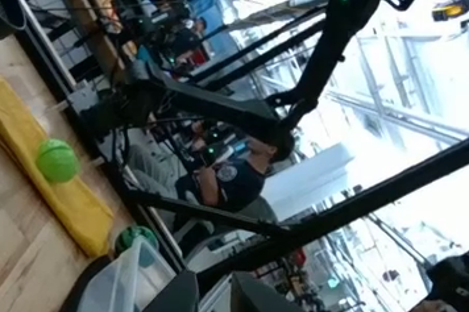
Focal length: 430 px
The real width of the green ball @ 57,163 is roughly 4.9 cm.
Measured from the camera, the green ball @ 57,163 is 49.6 cm away.
